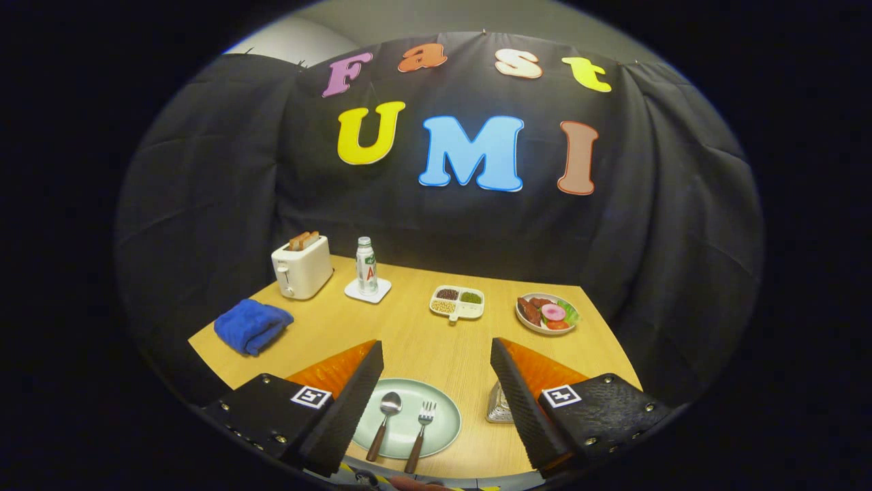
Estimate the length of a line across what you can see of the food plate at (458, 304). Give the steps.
Real size ≈ 14.9 cm
Edge pixels: (430, 301), (483, 308)
Apparent size = √((483 - 430)² + (308 - 301)²) = 53 px
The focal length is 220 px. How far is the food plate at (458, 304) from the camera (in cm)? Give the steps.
Distance from the camera = focal length · real size / apparent size = 220 · 14.9 / 53 = 61.8 cm
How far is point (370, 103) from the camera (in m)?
0.597
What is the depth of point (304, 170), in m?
0.750
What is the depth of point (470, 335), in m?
0.491
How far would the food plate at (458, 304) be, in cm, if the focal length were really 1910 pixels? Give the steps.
Distance from the camera = focal length · real size / apparent size = 1910 · 14.9 / 53 = 537.0 cm
